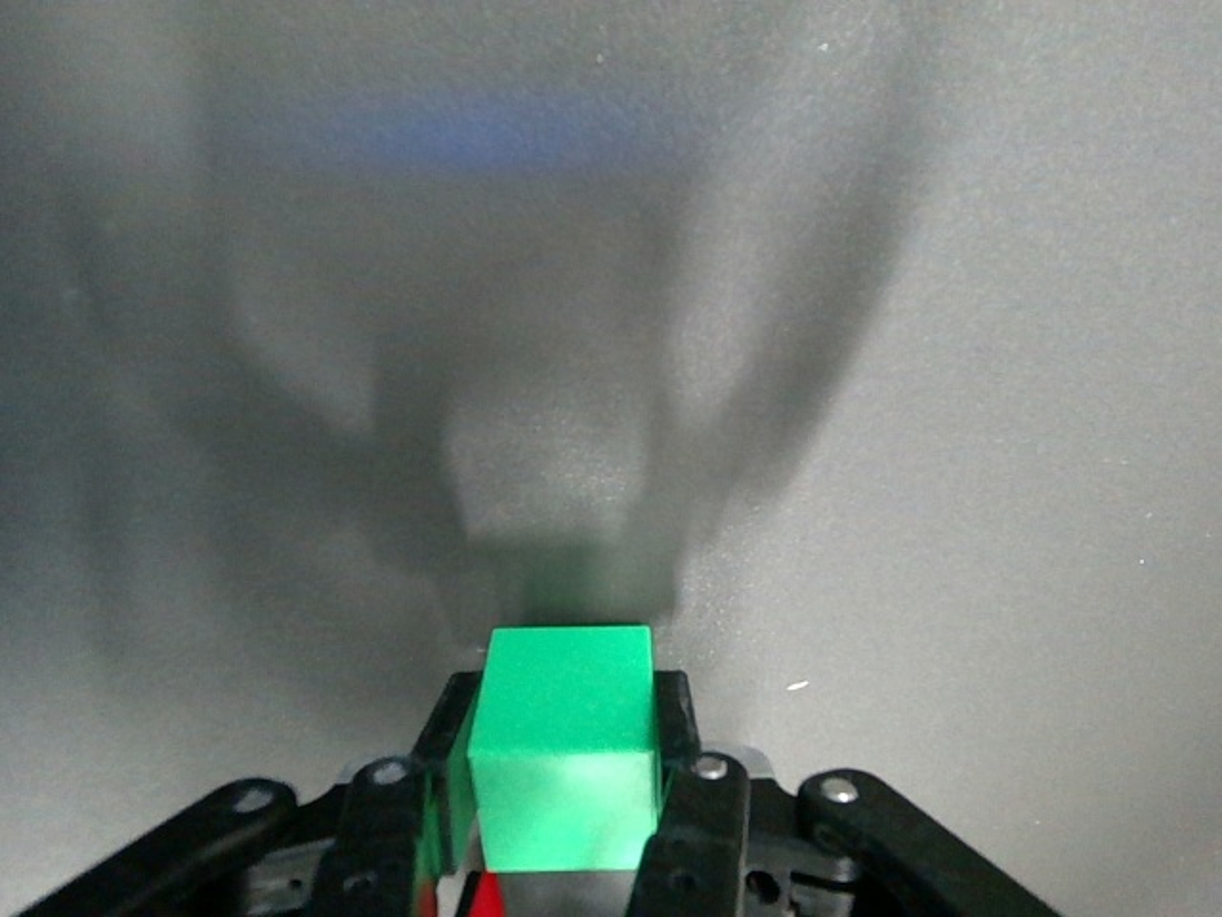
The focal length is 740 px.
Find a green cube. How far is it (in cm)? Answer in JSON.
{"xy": [562, 753], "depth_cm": 13.5}
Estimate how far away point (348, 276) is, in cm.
12.8
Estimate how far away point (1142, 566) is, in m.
0.161
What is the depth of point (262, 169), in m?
0.120
